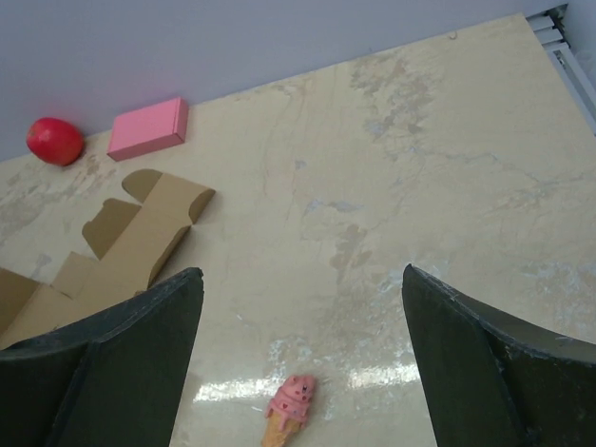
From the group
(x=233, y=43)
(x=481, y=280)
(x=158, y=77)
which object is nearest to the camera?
(x=481, y=280)

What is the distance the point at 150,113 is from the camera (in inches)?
24.27

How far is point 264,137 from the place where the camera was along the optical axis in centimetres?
54.8

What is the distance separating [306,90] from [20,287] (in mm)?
489

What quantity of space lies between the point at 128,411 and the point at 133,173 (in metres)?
0.52

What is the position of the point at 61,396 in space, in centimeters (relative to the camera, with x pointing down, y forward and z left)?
(2.9, 6.3, 4.0)

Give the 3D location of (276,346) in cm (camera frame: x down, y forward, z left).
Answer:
(13.1, 39.8, 2.3)

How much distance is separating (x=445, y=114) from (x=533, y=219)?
17.3cm

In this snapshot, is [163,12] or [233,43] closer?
[163,12]

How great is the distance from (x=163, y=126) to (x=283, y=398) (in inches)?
17.62

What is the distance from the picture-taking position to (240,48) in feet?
1.81

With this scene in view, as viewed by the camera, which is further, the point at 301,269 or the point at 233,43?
the point at 233,43

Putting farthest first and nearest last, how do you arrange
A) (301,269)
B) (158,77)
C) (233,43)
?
(158,77)
(233,43)
(301,269)

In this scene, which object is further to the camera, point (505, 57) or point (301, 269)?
point (505, 57)

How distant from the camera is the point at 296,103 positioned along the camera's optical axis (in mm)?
564

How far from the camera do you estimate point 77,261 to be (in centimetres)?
51.8

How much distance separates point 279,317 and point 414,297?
0.982ft

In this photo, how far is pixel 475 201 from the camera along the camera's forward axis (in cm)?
40.8

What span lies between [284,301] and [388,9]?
41.4cm

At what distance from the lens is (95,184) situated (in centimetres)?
61.3

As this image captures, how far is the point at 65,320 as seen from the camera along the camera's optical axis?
498 millimetres

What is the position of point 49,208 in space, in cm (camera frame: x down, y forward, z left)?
(-2.4, 61.8, 41.0)

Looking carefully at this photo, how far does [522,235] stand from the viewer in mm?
376
